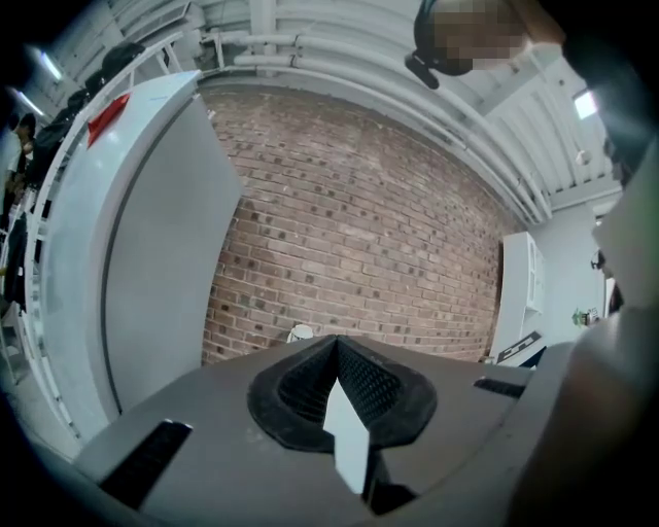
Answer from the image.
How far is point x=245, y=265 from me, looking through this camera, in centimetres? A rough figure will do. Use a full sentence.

From the viewpoint of this photo, point x=245, y=265 is 68 centimetres away.

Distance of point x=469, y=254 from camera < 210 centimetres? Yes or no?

yes

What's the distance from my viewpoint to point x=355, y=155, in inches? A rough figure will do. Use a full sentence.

Seen from the camera, point x=355, y=155 lies at a depth of 33 inches.

